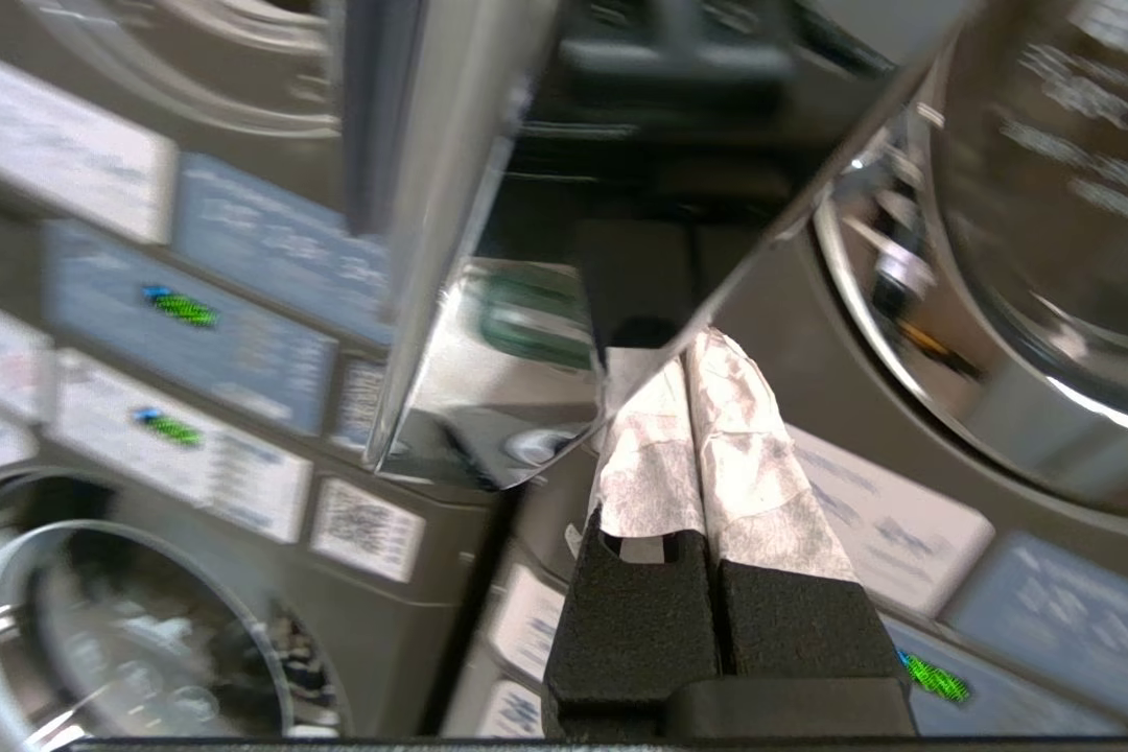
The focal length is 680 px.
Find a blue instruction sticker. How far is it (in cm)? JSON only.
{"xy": [269, 238], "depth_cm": 56.4}
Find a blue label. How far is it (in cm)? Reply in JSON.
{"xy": [194, 332], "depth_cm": 61.1}
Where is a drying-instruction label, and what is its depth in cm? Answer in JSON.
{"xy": [55, 144], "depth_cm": 57.8}
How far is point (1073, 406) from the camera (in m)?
0.428
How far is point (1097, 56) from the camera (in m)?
0.372
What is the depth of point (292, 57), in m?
0.542
